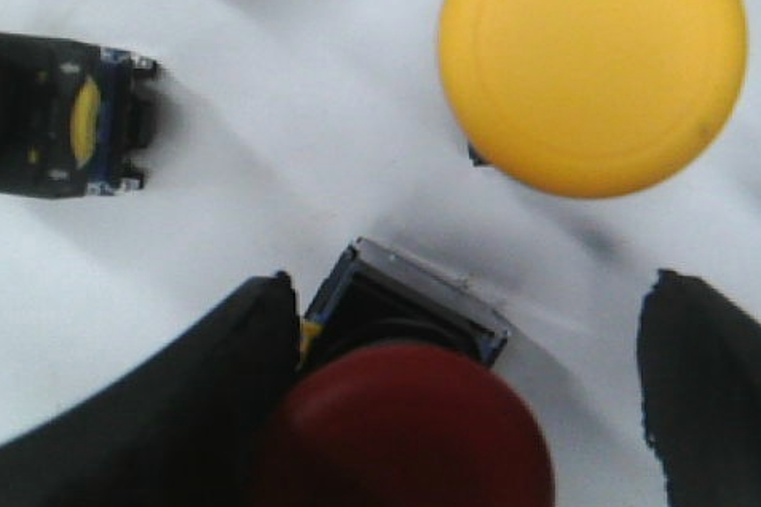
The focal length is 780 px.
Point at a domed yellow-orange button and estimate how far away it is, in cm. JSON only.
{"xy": [594, 16], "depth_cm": 9.5}
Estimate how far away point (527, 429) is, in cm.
9.8
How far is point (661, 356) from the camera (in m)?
0.116
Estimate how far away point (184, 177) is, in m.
0.172
